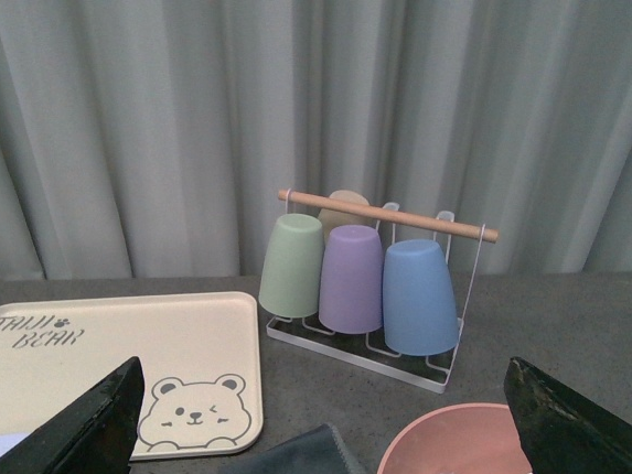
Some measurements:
- the pink bowl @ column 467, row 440 side relative to gripper (left/right): right
- gripper advance to level with the pink bowl: 163mm
